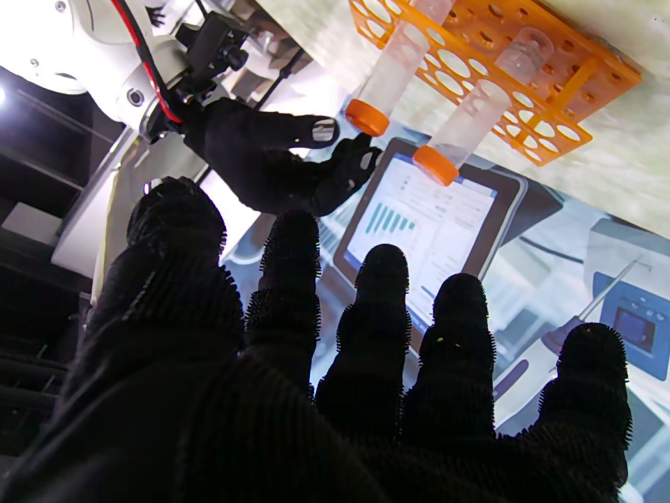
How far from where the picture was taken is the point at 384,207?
925mm

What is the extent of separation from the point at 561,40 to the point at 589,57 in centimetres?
2.2

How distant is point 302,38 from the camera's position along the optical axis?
0.810m

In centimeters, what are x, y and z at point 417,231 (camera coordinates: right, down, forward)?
(18.2, -4.4, 83.2)

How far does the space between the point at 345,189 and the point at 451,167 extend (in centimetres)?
7.8

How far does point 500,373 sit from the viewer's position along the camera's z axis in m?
0.590

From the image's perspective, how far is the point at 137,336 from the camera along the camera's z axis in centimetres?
6.4

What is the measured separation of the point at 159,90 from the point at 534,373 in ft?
1.936

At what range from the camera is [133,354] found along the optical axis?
62mm

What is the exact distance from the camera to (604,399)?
10.9cm

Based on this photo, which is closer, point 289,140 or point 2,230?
point 289,140

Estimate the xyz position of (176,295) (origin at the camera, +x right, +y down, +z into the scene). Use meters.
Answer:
(-0.028, 0.008, 0.070)

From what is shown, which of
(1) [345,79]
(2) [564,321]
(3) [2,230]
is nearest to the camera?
(2) [564,321]

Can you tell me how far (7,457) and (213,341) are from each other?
9.134 feet

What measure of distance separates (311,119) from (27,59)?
0.213 meters

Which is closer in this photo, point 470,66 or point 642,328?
point 470,66

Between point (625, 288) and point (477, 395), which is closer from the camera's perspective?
point (477, 395)

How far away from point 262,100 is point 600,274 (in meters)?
1.308

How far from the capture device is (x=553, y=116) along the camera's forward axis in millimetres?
240

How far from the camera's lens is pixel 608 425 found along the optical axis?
0.343ft

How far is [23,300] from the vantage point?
2.894 m

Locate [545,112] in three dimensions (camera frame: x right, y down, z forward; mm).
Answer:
(136, -90, 241)

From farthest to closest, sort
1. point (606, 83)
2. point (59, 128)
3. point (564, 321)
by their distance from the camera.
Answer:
point (59, 128) > point (564, 321) > point (606, 83)
